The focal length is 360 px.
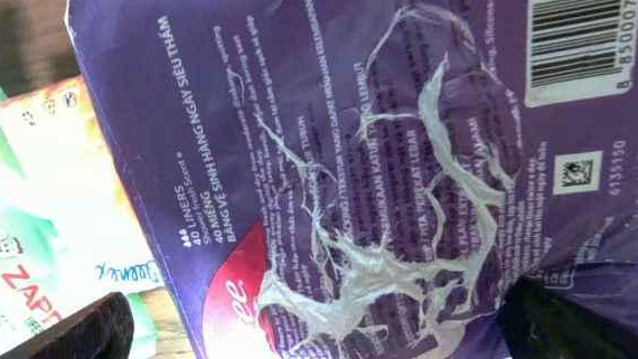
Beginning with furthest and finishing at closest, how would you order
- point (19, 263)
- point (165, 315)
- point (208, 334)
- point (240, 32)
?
point (165, 315), point (19, 263), point (208, 334), point (240, 32)

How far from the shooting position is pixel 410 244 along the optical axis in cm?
8.5

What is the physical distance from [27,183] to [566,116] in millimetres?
152

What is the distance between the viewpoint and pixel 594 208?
8.0 centimetres

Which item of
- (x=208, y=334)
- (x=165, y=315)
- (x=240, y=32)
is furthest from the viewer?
(x=165, y=315)

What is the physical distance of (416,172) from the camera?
0.080 meters

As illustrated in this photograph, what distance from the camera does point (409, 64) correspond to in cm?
7.4

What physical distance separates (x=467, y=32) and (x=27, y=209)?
5.56 inches

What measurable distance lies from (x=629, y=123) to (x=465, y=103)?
32 mm

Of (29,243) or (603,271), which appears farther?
(29,243)

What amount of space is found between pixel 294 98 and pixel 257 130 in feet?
0.037

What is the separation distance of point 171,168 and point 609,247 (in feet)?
0.337

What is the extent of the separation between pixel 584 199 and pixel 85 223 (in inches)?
5.42

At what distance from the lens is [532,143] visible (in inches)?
3.03

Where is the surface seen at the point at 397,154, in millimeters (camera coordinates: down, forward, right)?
(-5, 79, 17)

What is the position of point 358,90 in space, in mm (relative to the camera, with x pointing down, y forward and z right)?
(-19, 76, 8)

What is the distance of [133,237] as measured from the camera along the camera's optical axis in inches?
4.47

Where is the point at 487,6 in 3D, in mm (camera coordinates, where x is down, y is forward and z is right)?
(-33, 70, 32)

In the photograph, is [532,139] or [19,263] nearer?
[532,139]

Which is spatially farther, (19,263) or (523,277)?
(19,263)

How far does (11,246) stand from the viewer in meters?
0.121

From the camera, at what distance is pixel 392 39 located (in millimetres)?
73

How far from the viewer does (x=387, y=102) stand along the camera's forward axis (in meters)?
0.076
